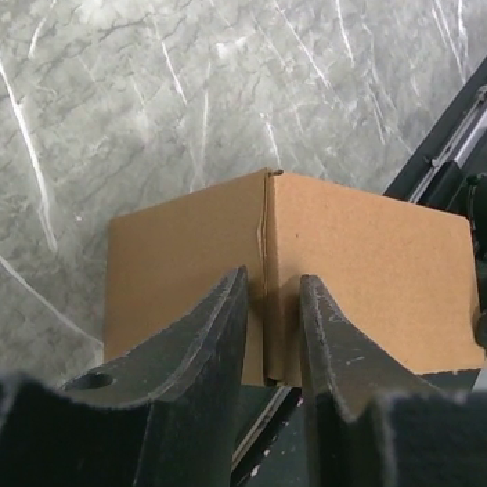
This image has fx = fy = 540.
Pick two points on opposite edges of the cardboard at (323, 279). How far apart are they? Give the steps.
Physical size ≈ 14.5 cm
Edge pixels: (108, 272), (475, 284)
Size in pixels = √((475 - 108)² + (284 - 272)²) = 367 px
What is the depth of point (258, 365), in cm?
14.4
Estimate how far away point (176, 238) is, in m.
0.18
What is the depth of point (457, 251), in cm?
21.3
